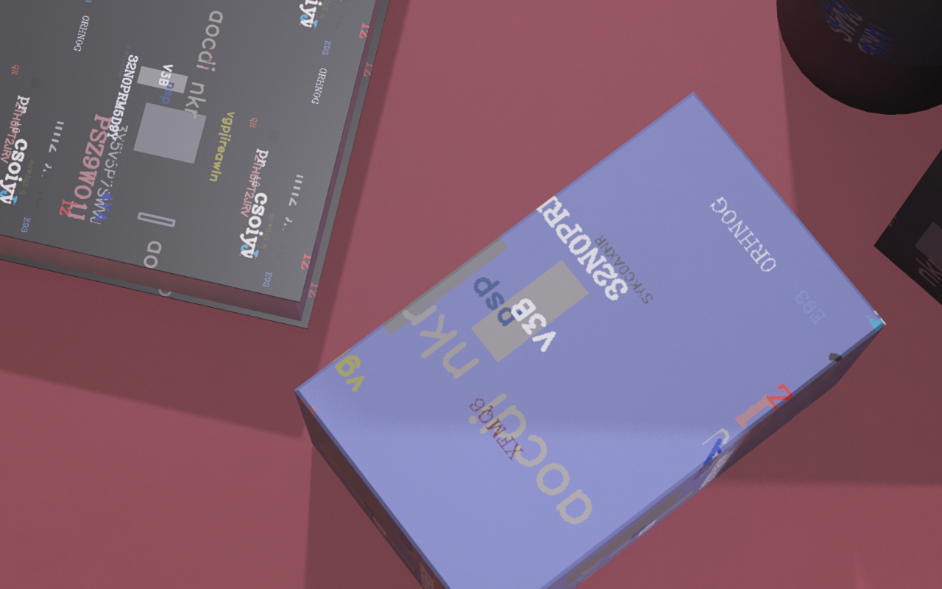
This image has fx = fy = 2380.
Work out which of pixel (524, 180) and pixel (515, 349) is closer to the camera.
pixel (515, 349)
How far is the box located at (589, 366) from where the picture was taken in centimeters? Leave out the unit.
53.7
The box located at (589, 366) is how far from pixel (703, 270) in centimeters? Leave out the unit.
3.4
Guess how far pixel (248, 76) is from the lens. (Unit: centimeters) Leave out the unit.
59.6
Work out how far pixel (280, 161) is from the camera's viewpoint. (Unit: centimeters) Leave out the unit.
59.1
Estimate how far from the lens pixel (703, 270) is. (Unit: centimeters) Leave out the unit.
54.2
